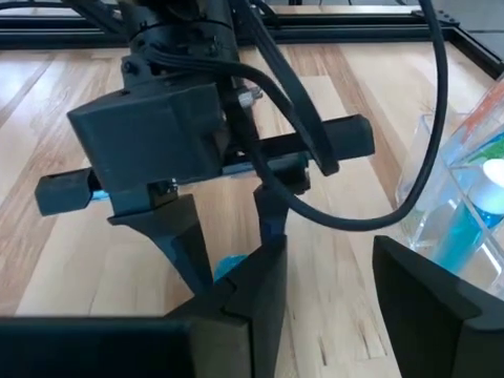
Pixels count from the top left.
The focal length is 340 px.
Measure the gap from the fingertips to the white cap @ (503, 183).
approximately 11.1 centimeters
